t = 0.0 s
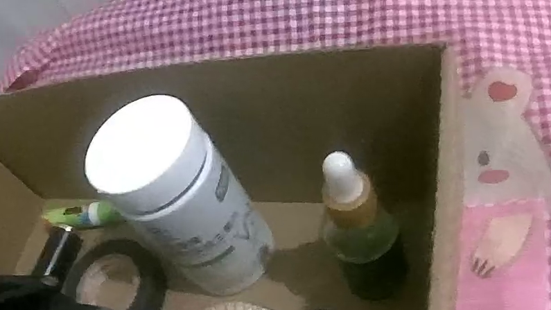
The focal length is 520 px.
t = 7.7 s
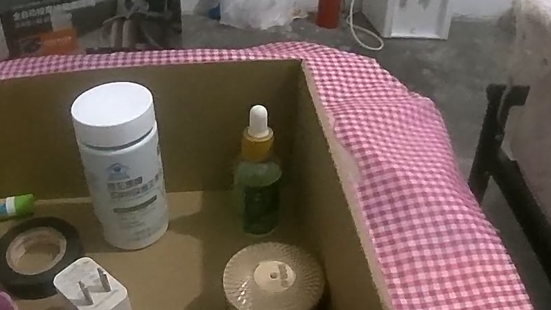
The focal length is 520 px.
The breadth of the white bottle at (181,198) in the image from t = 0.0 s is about 47 mm.
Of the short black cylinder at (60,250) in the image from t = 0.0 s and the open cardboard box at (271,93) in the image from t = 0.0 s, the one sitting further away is the short black cylinder.
